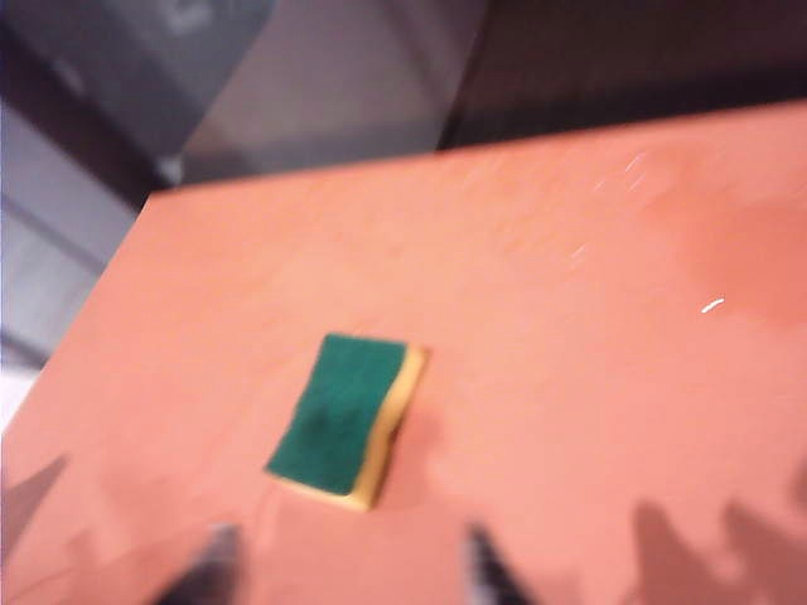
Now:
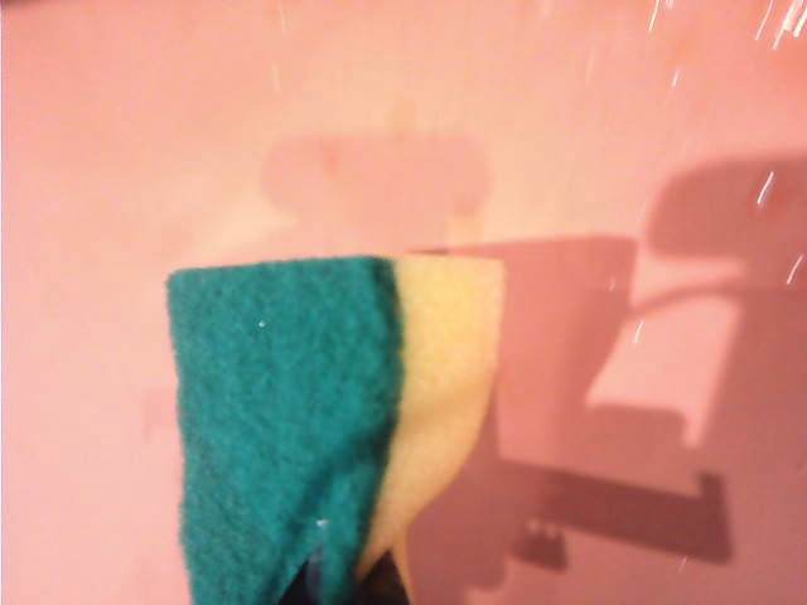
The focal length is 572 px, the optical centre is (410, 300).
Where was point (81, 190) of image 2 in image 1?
[207, 272]
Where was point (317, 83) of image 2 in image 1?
[335, 213]
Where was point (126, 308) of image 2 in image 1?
[232, 316]
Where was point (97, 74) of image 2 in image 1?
[219, 221]
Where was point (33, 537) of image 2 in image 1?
[168, 430]
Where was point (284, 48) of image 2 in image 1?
[320, 201]
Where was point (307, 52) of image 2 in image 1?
[331, 202]
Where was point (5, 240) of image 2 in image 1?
[156, 301]
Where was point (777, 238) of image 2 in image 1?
[504, 242]
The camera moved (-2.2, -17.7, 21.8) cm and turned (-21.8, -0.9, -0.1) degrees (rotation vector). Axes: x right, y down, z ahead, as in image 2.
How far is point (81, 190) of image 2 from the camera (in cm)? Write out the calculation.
Same point in image 1: (207, 272)
Lens distortion: small
Without the rotation = (207, 272) rotated by (21.8, 0.9, 0.1) degrees = (198, 39)
Parallax in y = 39 - 190 = -151 px
Pixels from centre = 39 - 300 = -261 px
Depth = (focal length * move down - pixels from centre * move ahead) / parallax = (572 * (-17.7) - (-261) * 21.8) / (-151) = (-10124.4 - (-5689.8)) / (-151) = -4434.6 / (-151) = 29.4 cm
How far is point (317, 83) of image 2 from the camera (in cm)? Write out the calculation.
Same point in image 1: (335, 213)
Lens distortion: small
Without the rotation = (335, 213) rotated by (21.8, 0.9, 0.1) degrees = (334, -36)
Parallax in y = -36 - 83 = -119 px
Pixels from centre = -36 - 300 = -336 px
Depth = (focal length * move down - pixels from centre * move ahead) / parallax = (572 * (-17.7) - (-336) * 21.8) / (-119) = (-10124.4 - (-7324.8)) / (-119) = -2799.6 / (-119) = 23.5 cm
